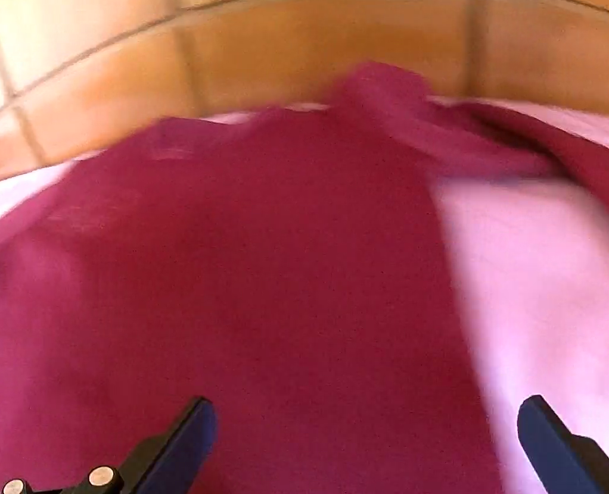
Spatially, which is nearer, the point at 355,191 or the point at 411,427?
the point at 411,427

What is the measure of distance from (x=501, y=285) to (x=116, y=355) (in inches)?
8.26

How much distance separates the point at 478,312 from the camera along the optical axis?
162mm

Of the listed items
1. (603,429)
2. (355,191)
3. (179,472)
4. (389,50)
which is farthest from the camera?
(389,50)

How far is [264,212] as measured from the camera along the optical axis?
0.234 m

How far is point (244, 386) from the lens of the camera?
150 mm

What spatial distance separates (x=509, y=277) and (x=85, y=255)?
287 mm

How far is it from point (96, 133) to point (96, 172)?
28.4cm

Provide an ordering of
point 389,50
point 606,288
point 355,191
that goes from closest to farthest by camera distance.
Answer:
point 606,288 < point 355,191 < point 389,50

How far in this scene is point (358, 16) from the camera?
0.421 metres

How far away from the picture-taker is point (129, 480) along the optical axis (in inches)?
2.48

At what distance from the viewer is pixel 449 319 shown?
0.160 meters

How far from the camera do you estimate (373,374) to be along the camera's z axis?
14.4 centimetres

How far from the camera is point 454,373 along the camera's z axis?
5.46 inches

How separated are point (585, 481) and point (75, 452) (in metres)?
0.202

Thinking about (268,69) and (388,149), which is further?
(268,69)

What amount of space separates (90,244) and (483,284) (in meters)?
0.275

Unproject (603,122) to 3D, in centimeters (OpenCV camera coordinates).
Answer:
(40.9, -19.9, 37.8)

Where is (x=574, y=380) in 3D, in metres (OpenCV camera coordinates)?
(0.120, 0.057, 0.125)

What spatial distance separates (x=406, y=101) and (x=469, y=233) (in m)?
0.152

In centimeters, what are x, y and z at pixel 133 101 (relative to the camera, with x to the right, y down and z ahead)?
(-28.8, -24.6, 53.3)

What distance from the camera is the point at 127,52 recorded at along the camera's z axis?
0.478m
